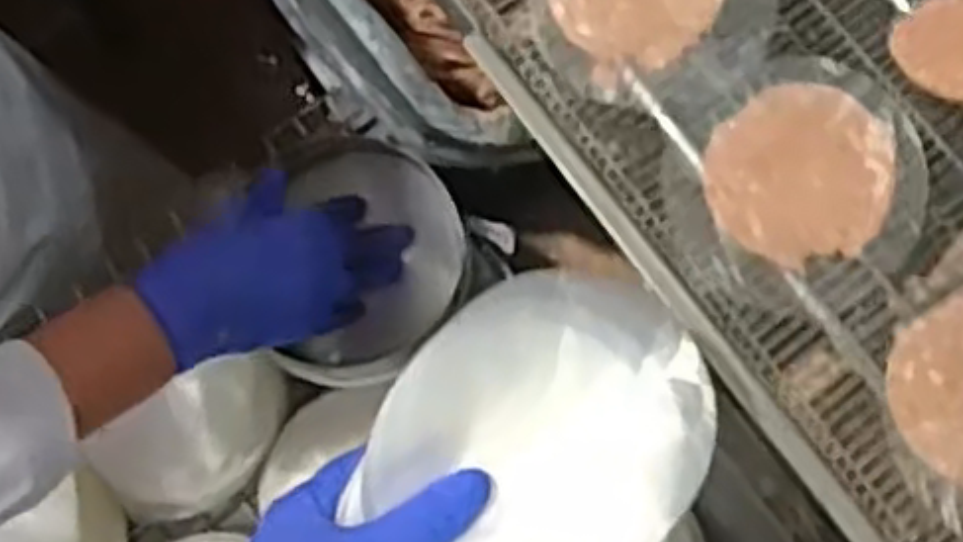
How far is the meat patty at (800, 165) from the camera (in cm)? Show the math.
Edges: (702, 176), (898, 176)
True size ≈ 9.2 cm
Size in pixels = 898 − 702 = 196 px
Focal length ≈ 1330 px
Distance from the camera = focal length × true size ÷ size in pixels = 1330 × 9.2 ÷ 196 = 62.4 cm
